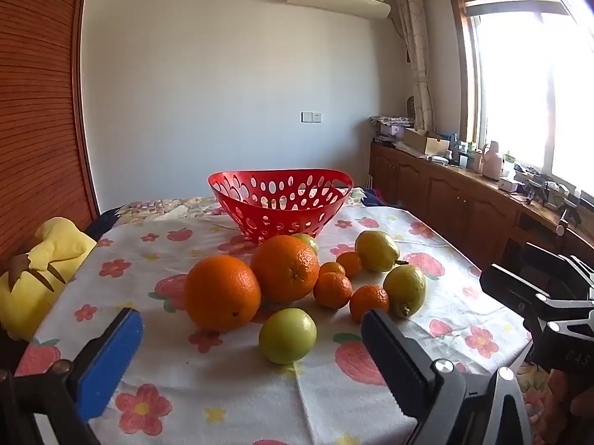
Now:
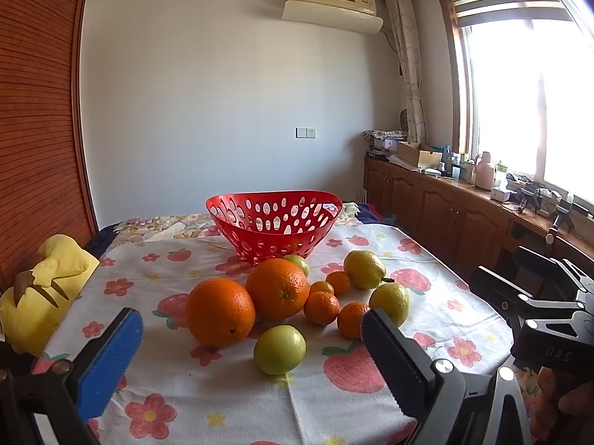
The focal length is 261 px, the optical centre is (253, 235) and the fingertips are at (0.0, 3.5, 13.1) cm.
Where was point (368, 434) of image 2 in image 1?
[384, 431]
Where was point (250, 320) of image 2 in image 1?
[255, 303]
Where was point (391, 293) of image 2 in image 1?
[408, 275]
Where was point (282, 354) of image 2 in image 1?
[290, 341]
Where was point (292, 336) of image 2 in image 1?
[302, 321]
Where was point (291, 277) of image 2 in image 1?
[301, 255]
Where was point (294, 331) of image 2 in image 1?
[304, 315]
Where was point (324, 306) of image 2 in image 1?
[335, 288]
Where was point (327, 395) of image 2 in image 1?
[340, 388]
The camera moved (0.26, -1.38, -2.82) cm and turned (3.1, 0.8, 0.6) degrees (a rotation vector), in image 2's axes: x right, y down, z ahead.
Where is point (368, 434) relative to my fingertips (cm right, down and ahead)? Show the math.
In image 1: (384, 431)
Lens distortion: too large to triangulate
Estimated depth ~ 17.1 cm
Right of the camera ~ 10.6 cm
Down from the camera ~ 18.4 cm
From the fingertips = (right, down, depth) - fingertips = (10.6, 18.4, 17.1) - (0.0, 3.5, 13.1) = (10.6, 14.9, 4.0) cm
Would closing now pinch that exact spot? no
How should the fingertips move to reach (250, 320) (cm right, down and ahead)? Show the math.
In image 1: (255, 303)
Lens distortion: small
Without the rotation = (255, 303) rotated by (-3.1, -0.8, -0.6) degrees = (252, 318)
Shift in x = 252 - 250 = 2 px, too small to triangulate
Estimated depth ~ 27.3 cm
Right of the camera ~ -0.3 cm
Down from the camera ~ 9.2 cm
From the fingertips = (right, down, depth) - fingertips = (-0.3, 9.2, 27.3) - (0.0, 3.5, 13.1) = (-0.3, 5.7, 14.2) cm
Would closing now pinch that exact spot? no
